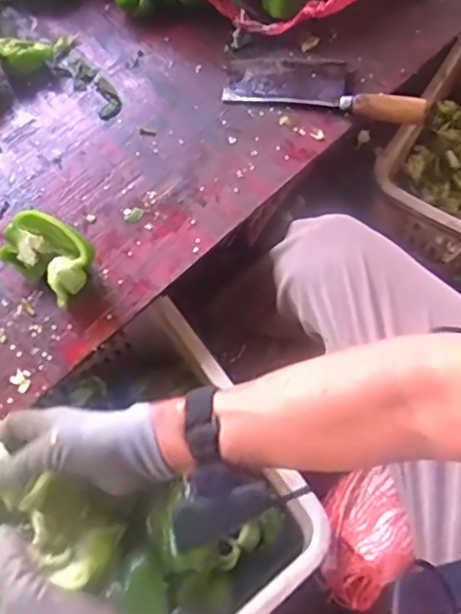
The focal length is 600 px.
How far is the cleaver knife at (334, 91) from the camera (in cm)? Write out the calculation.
Edge pixels: (230, 82), (430, 107)
Physical size parallel to the image plane ~ 25.4 cm
Size in pixels = sqrt((430 - 230)**2 + (107 - 82)**2) = 202 px
Distance from the camera = focal length * physical size / size in pixels = 600 * 25.4 / 202 = 75.4 cm
